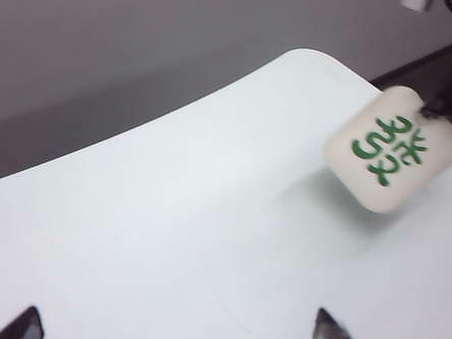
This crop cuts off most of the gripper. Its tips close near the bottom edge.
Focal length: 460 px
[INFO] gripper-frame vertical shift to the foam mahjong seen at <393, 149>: Down by 11.8 cm.
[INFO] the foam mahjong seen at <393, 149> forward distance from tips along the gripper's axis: 27.6 cm.
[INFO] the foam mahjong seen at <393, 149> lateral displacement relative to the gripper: Right by 15.4 cm.
